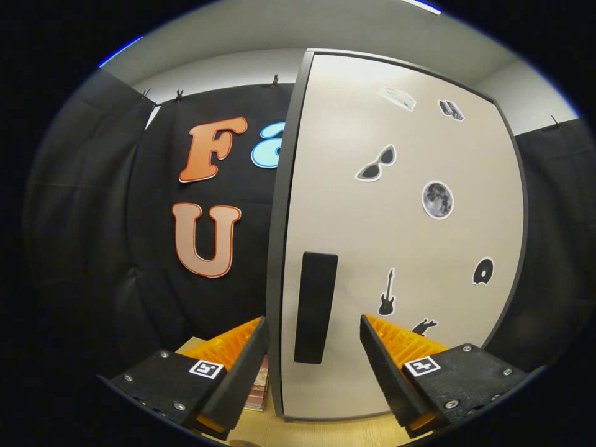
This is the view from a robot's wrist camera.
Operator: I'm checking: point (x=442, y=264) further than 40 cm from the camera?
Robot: Nope.
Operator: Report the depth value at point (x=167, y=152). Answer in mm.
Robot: 757 mm.
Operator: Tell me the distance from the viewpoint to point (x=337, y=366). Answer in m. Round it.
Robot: 0.20 m.
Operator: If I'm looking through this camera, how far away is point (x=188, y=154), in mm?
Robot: 746 mm.
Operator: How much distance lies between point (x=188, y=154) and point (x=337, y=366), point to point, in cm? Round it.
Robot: 96 cm.
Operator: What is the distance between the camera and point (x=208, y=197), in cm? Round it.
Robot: 73 cm.
